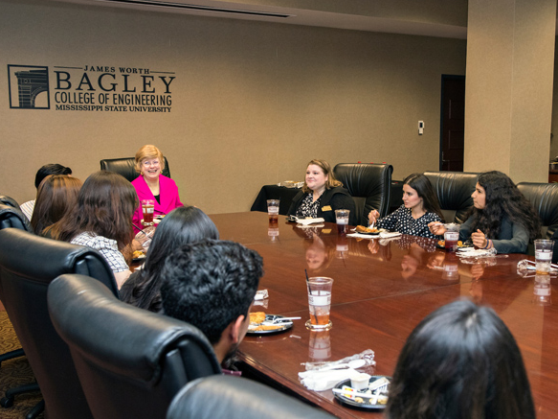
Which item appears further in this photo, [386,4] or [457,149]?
[457,149]

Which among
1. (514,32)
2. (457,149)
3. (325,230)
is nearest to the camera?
(325,230)

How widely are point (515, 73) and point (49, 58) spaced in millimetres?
4386

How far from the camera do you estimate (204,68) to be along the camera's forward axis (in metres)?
7.31

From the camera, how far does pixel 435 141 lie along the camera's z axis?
30.0 feet

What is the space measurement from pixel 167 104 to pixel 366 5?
8.01 feet

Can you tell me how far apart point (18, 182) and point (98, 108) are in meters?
1.08

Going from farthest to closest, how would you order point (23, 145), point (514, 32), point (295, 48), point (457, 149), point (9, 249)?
1. point (457, 149)
2. point (295, 48)
3. point (23, 145)
4. point (514, 32)
5. point (9, 249)

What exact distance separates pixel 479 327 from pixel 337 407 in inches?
31.5

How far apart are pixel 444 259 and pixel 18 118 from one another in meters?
4.80

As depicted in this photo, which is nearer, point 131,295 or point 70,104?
point 131,295

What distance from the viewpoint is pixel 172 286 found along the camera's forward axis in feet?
4.40

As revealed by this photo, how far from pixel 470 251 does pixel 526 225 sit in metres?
0.49

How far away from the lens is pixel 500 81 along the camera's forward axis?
17.3 feet

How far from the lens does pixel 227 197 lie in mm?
7608

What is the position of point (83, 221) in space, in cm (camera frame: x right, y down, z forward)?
(-80, 5, 268)

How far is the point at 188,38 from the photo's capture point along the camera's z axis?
282 inches

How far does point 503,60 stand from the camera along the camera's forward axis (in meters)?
5.22

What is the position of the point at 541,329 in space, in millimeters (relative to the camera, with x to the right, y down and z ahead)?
(798, 364, 1892)

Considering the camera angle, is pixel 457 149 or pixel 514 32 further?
pixel 457 149

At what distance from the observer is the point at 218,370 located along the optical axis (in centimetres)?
89

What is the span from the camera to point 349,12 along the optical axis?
7.00 meters

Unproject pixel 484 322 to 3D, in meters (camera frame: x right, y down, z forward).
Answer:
(0.23, 0.13, 0.70)
